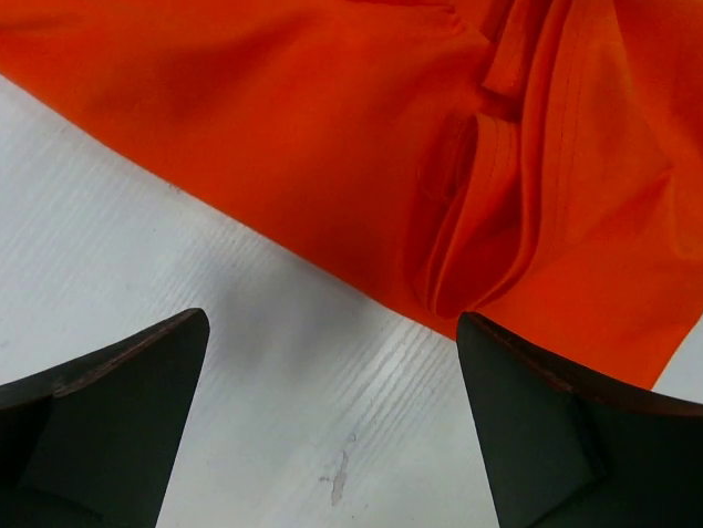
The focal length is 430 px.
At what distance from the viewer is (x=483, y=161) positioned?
18.4 centimetres

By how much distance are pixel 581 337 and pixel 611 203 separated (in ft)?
0.234

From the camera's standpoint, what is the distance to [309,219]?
0.206 m

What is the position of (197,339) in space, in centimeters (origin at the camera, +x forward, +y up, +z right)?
(14.4, -2.5, -5.1)

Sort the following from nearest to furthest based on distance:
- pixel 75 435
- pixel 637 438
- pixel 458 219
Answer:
pixel 637 438
pixel 75 435
pixel 458 219

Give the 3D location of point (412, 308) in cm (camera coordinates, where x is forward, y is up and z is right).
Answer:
(21.6, -2.2, 3.0)

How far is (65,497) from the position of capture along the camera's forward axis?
0.249 ft

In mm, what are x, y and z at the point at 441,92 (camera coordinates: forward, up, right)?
(210, 83, 43)

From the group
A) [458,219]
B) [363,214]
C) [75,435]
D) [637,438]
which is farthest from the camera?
[363,214]

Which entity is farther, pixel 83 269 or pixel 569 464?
pixel 83 269

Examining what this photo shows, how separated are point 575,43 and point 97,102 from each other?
8.42 inches

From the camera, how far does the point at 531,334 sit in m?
0.218

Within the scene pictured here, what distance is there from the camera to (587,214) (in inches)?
7.43

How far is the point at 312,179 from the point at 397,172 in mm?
41

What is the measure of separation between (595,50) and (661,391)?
187mm

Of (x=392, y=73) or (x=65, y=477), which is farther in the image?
(x=392, y=73)

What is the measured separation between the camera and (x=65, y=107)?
0.189 meters

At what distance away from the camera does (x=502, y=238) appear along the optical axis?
0.189 metres

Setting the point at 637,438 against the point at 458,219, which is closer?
the point at 637,438

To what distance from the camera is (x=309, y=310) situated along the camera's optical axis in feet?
0.707

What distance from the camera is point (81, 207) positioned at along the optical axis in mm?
200

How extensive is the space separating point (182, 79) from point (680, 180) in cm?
24.0

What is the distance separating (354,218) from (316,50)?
0.079 m
